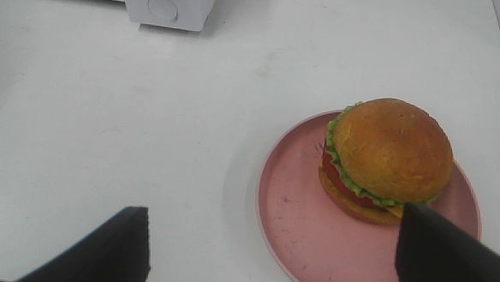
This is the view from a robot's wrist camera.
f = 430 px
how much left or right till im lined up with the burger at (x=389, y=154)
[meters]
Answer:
0.100 meters right
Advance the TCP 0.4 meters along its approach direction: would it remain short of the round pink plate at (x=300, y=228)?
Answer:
No
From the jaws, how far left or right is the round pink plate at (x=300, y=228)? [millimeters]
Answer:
30 millimeters right
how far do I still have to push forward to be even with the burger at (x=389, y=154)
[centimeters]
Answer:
Roughly 21.8 centimeters
